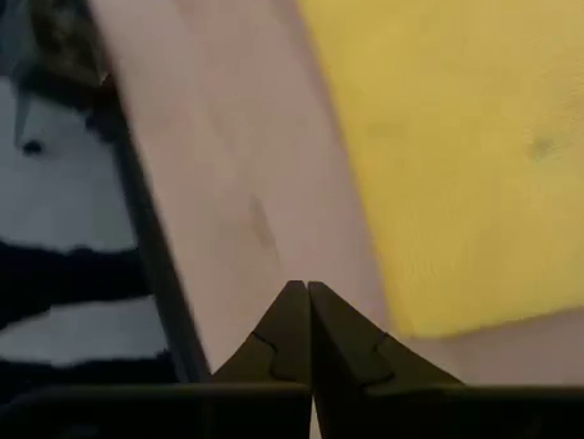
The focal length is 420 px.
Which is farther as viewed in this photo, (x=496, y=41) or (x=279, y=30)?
(x=279, y=30)

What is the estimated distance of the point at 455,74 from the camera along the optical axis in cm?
15.8

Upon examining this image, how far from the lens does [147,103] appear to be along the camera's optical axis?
23.4 cm

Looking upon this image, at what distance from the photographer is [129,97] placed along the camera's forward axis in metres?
0.24

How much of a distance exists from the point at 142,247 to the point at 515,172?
0.18 m

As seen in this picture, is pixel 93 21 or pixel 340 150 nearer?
pixel 340 150

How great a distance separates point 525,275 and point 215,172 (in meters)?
0.14

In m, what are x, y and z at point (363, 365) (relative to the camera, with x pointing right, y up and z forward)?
(0.011, -0.023, 0.065)

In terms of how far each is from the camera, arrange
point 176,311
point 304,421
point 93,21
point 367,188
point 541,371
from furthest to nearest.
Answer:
point 93,21
point 176,311
point 367,188
point 541,371
point 304,421

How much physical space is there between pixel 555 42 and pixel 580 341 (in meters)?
0.10

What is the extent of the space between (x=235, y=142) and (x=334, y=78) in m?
0.06

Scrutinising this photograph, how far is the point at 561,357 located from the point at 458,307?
33 millimetres

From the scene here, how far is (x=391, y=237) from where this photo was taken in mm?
162

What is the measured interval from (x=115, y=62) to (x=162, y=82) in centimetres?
4.6

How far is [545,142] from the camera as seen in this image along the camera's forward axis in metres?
0.14

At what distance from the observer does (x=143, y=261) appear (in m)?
0.22

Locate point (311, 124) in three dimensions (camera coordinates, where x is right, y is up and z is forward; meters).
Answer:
(0.008, 0.042, 0.184)

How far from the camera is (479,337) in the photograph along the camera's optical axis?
0.477 ft

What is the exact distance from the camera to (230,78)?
20.8cm

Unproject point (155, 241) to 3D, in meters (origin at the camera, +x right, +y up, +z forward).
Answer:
(-0.073, -0.012, 0.218)

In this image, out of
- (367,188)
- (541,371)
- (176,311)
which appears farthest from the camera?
(176,311)

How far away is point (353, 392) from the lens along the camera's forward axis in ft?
0.21

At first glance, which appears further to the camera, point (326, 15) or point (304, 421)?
point (326, 15)
